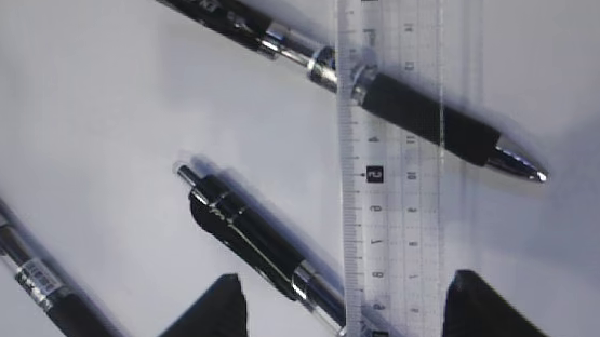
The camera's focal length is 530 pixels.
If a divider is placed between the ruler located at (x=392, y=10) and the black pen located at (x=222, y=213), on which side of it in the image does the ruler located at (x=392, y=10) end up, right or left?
right
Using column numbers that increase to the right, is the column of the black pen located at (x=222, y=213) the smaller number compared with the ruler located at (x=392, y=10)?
yes
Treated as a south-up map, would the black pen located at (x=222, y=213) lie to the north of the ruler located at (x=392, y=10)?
yes
